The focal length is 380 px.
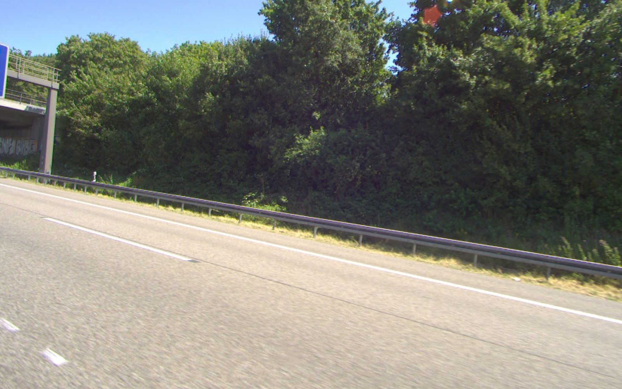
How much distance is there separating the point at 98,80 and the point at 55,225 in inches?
1107

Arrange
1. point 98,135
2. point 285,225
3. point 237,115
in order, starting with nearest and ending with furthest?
point 285,225, point 237,115, point 98,135

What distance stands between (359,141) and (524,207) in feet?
27.7

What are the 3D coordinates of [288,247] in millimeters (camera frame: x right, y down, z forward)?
(-658, 1492, 11067)

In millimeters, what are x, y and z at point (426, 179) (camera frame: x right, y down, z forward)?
(5215, -644, 17058)

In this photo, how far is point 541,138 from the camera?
14.7 meters

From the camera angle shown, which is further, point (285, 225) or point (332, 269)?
point (285, 225)

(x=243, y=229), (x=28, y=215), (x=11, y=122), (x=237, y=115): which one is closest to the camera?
(x=28, y=215)

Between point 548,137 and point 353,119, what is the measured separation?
34.1ft

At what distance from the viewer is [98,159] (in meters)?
31.5

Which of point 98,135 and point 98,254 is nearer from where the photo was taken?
point 98,254

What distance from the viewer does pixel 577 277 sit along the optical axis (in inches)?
461

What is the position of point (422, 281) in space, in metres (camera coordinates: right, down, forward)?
(2.51, 1.90, 8.52)

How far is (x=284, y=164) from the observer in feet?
69.4

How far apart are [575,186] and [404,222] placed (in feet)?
21.7

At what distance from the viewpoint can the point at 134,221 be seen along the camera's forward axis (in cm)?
1277

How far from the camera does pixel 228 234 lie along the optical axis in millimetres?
12411

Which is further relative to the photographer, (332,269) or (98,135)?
(98,135)

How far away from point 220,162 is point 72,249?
1862 cm

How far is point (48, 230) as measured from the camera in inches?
353

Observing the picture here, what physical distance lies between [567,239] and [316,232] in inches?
360

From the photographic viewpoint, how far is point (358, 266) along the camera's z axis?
950 cm

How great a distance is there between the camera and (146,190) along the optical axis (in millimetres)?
24672
